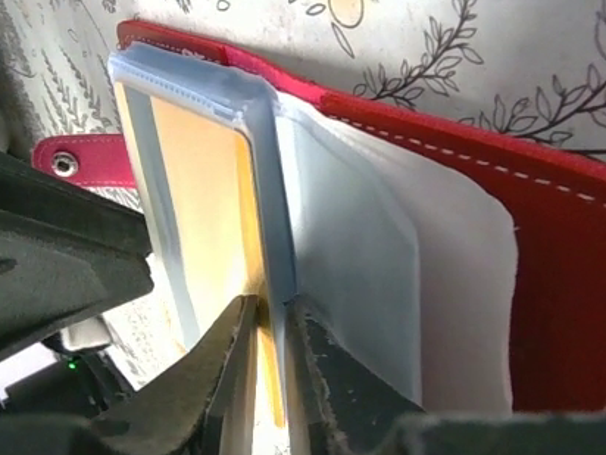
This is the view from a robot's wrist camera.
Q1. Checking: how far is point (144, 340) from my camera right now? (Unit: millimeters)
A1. 330mm

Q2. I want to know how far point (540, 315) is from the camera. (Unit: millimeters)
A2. 96mm

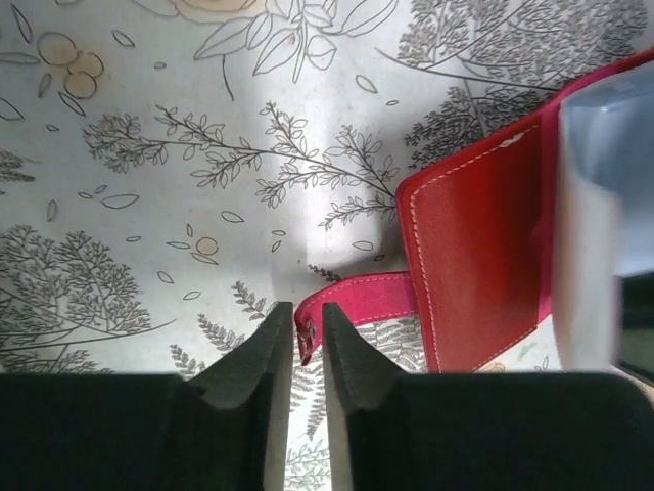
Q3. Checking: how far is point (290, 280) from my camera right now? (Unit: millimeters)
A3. 170mm

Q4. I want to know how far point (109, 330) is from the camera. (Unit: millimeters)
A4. 161mm

